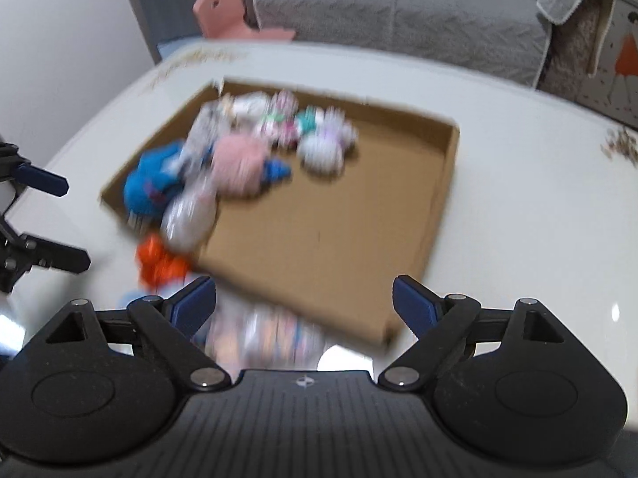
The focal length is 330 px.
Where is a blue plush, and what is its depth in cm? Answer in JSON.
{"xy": [152, 182], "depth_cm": 28.2}
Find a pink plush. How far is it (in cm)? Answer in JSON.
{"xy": [238, 164], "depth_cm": 30.4}
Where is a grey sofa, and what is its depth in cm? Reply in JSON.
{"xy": [395, 1], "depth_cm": 93.1}
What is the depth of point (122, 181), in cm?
32.8
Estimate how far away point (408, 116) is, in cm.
32.2
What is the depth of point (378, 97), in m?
0.419
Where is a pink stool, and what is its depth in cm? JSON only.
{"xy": [223, 12], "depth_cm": 105.7}
